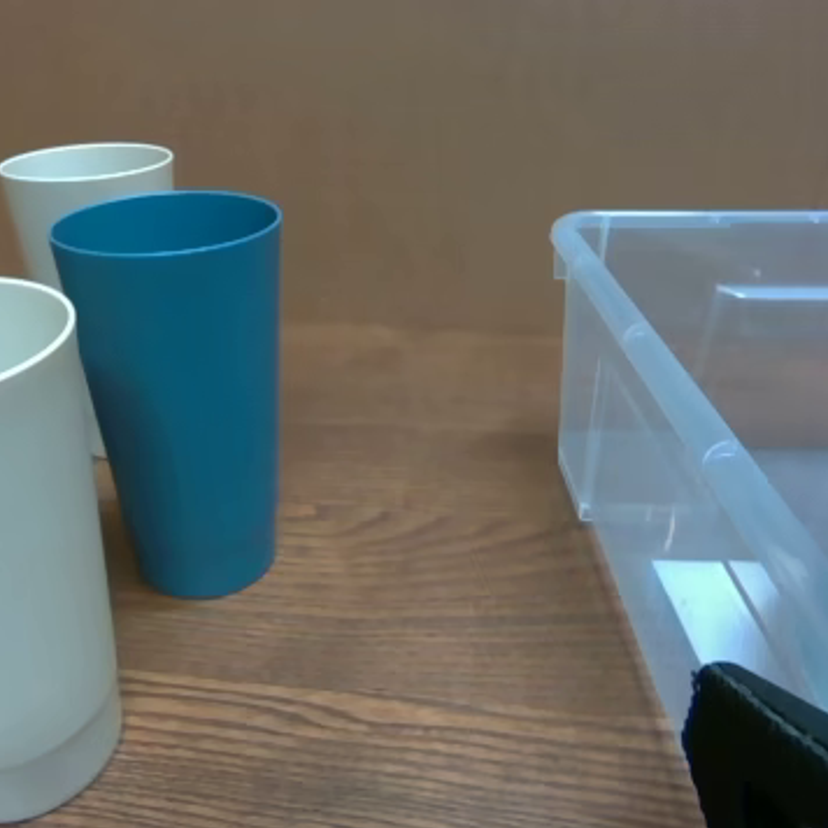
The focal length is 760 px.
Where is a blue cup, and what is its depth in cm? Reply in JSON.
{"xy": [168, 254], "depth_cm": 25.5}
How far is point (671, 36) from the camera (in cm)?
48.7
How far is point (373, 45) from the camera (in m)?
0.517
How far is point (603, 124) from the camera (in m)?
0.521
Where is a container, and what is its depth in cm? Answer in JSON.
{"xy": [764, 322], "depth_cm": 38.9}
